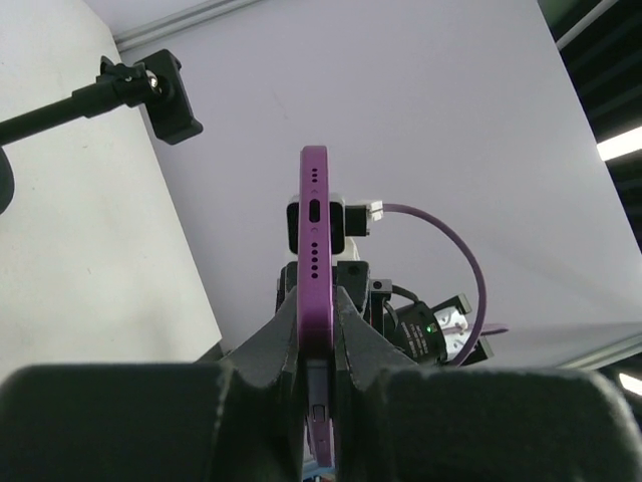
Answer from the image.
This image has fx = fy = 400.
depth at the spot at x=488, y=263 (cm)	87.3
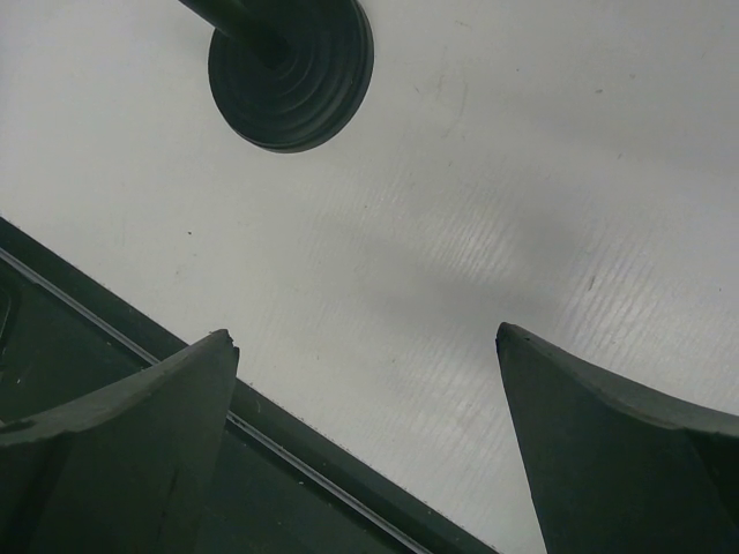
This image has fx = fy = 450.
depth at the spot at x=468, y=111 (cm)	25.6
